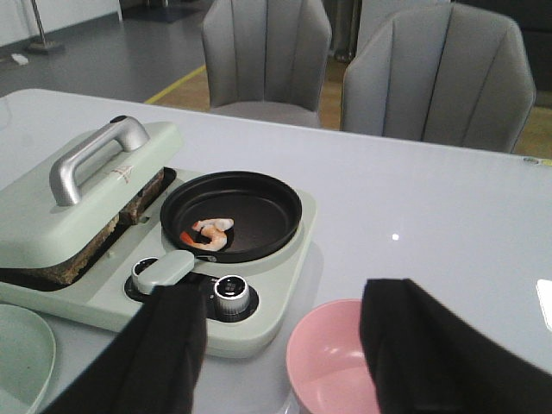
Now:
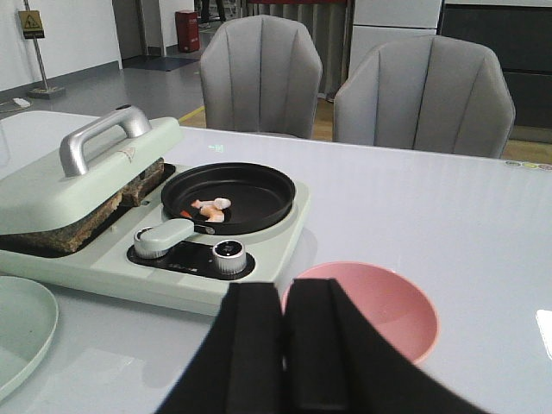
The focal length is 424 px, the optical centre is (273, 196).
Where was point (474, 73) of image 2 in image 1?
[494, 49]
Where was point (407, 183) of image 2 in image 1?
[419, 184]
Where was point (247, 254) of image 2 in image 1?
[250, 289]
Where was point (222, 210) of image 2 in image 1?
[225, 232]
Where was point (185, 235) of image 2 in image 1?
[185, 272]
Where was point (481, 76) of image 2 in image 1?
[502, 52]
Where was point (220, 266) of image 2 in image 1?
[221, 306]
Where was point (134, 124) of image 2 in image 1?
[130, 137]
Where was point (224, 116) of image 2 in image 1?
[228, 85]
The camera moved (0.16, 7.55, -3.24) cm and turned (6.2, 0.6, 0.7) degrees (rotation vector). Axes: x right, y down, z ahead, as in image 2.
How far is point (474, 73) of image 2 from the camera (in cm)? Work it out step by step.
In image 1: (494, 49)
Lens distortion: small
With the camera's turn undone = (494, 49) rotated by (-6.2, -0.6, -0.7) degrees = (480, 97)
Parallax in y = 97 - 73 = 24 px
Pixels from centre = 97 - 196 = -99 px
Depth = (focal length × move down - pixels from centre × move ahead) / parallax = (424 × 7.55 - (-99) × (-3.24)) / 24 = (3201.2 - 320.76) / 24 = 2880.44 / 24 = 120.0 cm
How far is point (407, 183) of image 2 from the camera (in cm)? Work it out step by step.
In image 1: (419, 184)
Lens distortion: small
With the camera's turn undone = (419, 184) rotated by (-6.2, -0.6, -0.7) degrees = (415, 228)
Parallax in y = 228 - 183 = 45 px
Pixels from centre = 228 - 196 = 32 px
Depth = (focal length × move down - pixels from centre × move ahead) / parallax = (424 × 7.55 - 32 × (-3.24)) / 45 = (3201.2 - (-103.68)) / 45 = 3304.88 / 45 = 73.4 cm
